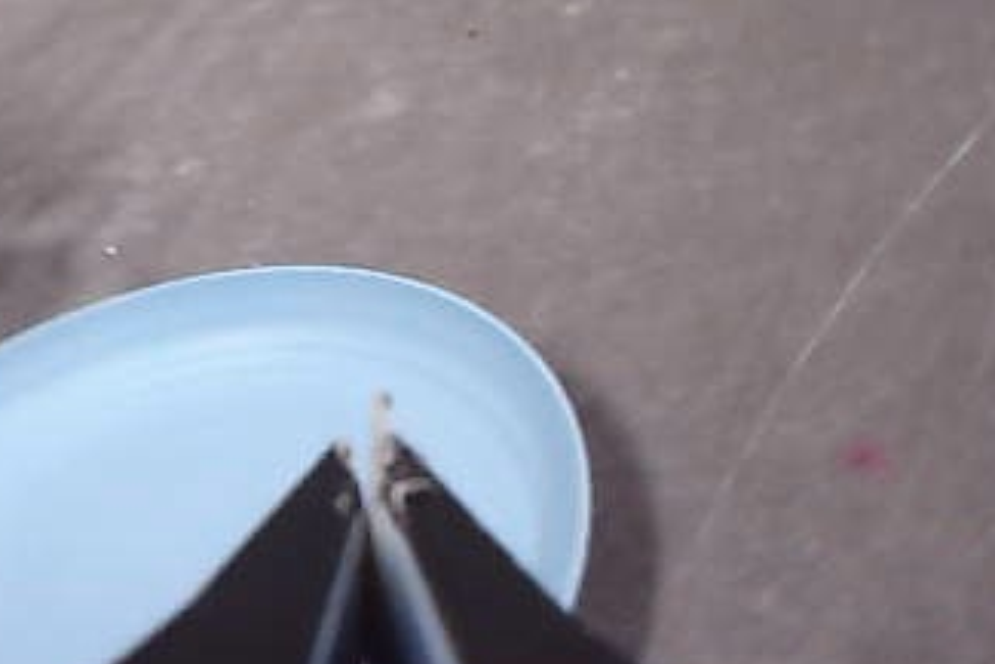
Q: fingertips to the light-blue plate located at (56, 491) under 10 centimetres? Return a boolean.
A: false
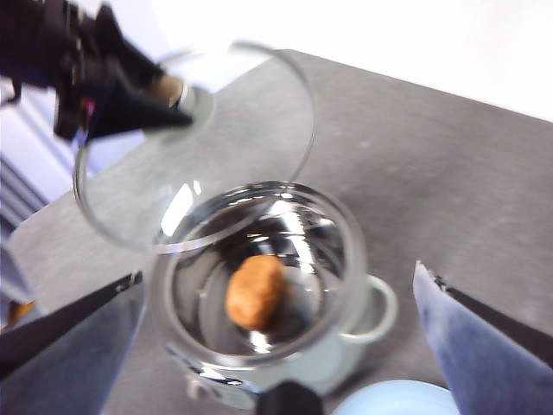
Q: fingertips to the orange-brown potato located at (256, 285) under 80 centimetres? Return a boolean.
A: true
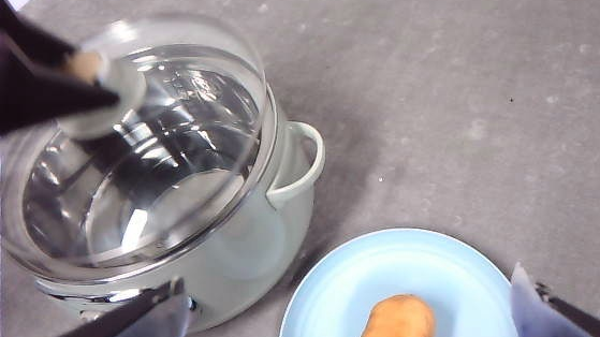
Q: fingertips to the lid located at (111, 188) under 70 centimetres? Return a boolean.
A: true
